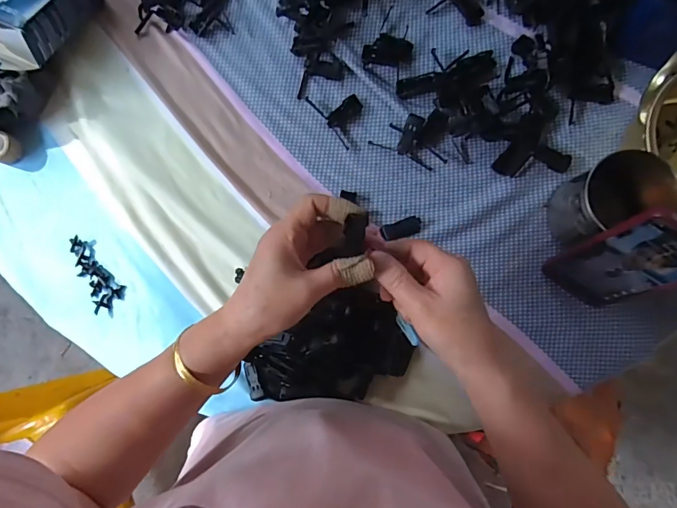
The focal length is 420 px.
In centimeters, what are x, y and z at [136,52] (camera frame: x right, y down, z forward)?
(-27.4, -27.1, 55.4)

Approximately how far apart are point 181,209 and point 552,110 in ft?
1.55

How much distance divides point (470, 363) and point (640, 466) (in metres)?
1.40

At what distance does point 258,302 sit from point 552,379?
38.2cm

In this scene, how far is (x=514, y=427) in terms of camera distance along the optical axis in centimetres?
30.1

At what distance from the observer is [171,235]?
52.2 cm

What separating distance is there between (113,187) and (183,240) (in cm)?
11.6

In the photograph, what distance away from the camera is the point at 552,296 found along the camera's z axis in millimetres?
510

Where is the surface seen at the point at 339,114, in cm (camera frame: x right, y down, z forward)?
(0.0, -17.5, 52.9)

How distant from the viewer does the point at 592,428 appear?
0.87 m

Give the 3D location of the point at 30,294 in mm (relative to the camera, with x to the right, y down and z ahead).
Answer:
(-399, 52, 525)

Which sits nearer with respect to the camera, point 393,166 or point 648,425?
point 393,166

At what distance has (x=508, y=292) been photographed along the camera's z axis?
510 mm

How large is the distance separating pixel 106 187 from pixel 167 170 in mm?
82

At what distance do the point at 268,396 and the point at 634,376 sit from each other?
1273 millimetres

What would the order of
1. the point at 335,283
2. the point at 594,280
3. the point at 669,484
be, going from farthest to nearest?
1. the point at 669,484
2. the point at 594,280
3. the point at 335,283

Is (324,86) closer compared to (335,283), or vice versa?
(335,283)

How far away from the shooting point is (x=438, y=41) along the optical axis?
54.7cm

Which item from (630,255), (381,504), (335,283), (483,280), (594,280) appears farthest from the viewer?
(483,280)

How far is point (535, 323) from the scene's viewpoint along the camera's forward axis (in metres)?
0.51

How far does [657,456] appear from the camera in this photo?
126.6 cm

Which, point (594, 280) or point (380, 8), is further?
point (380, 8)

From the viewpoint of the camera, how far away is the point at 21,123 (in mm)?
526
